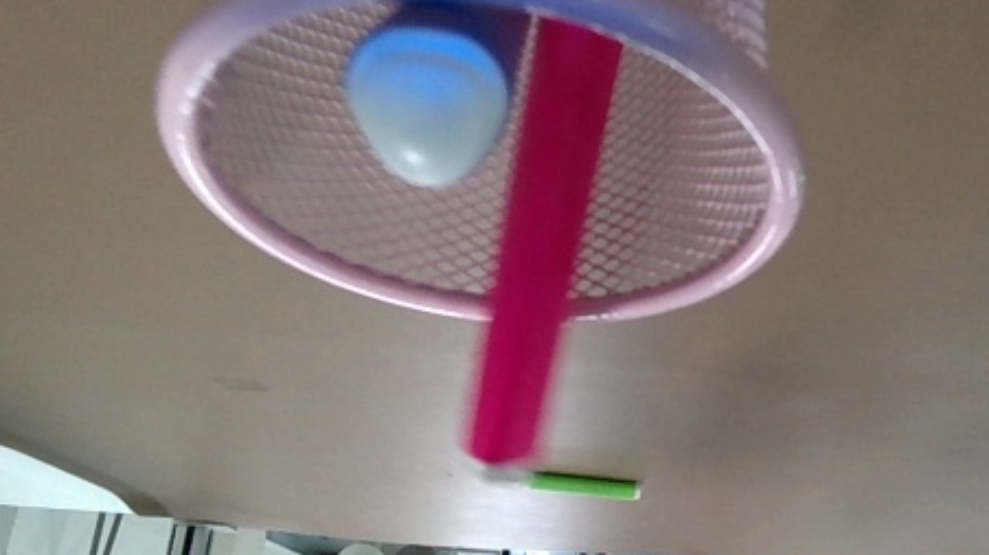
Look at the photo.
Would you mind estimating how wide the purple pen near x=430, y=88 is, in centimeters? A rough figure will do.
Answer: I'd estimate 2 cm.
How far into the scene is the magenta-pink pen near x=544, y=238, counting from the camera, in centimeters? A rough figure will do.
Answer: About 14 cm from the camera.
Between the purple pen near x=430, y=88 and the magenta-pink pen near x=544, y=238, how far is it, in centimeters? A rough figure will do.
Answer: Roughly 4 cm in a straight line.
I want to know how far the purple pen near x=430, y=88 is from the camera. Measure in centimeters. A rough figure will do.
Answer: I'd estimate 10 cm.
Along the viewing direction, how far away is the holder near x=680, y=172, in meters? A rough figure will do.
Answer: Roughly 0.14 m.
